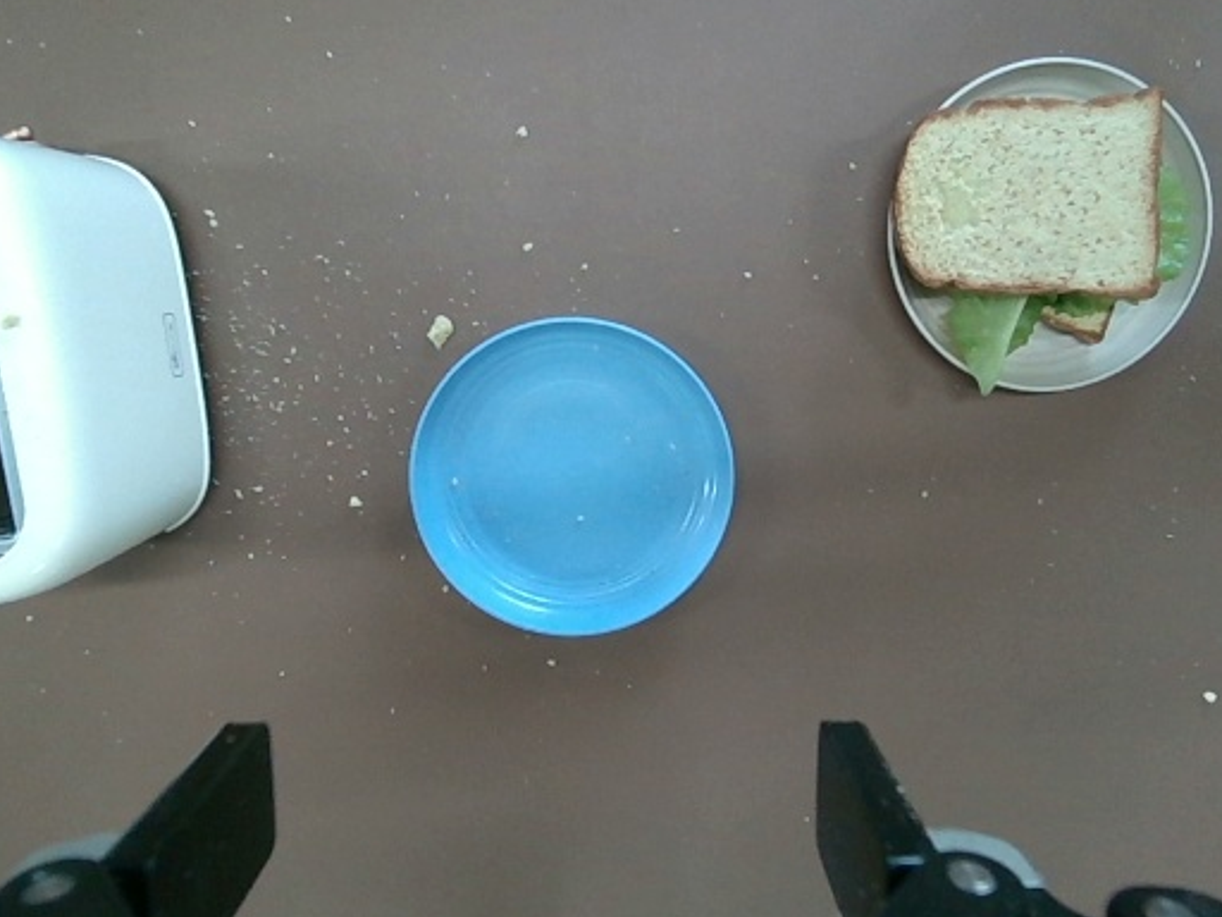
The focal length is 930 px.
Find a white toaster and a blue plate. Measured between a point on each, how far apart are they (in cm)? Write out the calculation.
White toaster: at (22, 407), depth ≈ 41.4 cm
Blue plate: at (569, 466), depth ≈ 58.4 cm
Gap in the image plane ≈ 24.3 cm
Depth gap = 58.4 − 41.4 = 17.0 cm
Straight-line distance = √(gap in the image plane² + depth gap²) = √(24.3² + 17.0²) = 29.7 cm
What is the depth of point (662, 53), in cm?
56.1
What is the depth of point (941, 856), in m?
0.11
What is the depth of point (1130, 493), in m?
0.60
